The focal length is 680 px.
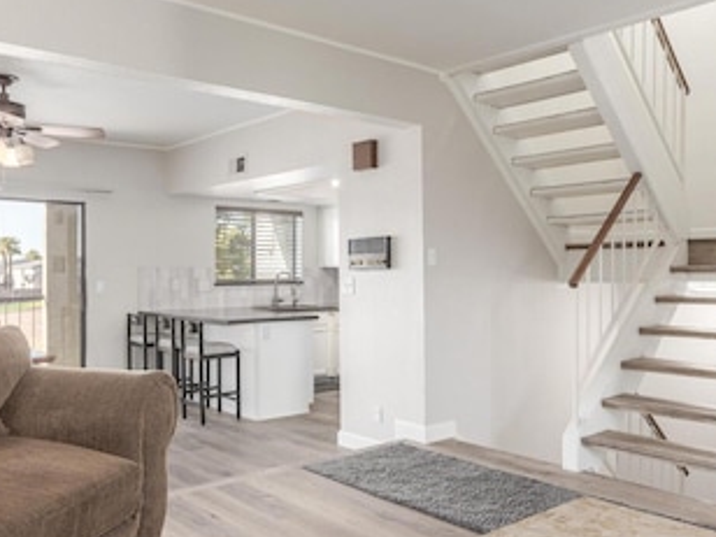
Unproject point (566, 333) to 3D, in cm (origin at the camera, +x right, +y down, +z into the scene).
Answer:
(160, 51, 528)

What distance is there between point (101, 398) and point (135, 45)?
5.37 feet

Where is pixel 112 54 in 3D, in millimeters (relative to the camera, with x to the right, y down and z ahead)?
(-1102, -957, 3029)

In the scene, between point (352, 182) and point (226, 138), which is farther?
point (226, 138)

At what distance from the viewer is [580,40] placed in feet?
12.4

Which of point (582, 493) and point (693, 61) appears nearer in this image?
point (582, 493)

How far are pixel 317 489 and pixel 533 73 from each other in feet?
10.1

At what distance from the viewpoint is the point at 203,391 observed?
209 inches

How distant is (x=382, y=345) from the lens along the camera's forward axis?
4557 mm

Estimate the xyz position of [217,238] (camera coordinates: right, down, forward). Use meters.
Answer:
(-1.54, -0.32, 7.35)

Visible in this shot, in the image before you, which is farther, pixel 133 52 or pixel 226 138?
pixel 226 138

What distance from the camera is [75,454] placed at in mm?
2265

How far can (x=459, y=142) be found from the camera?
455 cm

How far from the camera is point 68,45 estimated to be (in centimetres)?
289

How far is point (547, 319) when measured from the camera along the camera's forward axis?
5.14 meters

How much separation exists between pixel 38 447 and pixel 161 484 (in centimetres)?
44

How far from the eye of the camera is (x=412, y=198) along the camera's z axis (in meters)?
4.36

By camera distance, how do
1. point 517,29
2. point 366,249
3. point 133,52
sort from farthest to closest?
point 366,249, point 517,29, point 133,52

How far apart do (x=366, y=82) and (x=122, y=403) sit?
246 centimetres

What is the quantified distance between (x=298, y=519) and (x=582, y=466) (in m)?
1.82

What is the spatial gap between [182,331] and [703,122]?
4277mm

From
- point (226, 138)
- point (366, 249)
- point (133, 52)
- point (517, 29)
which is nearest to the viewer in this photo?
point (133, 52)

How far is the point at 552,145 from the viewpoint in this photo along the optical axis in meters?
4.97
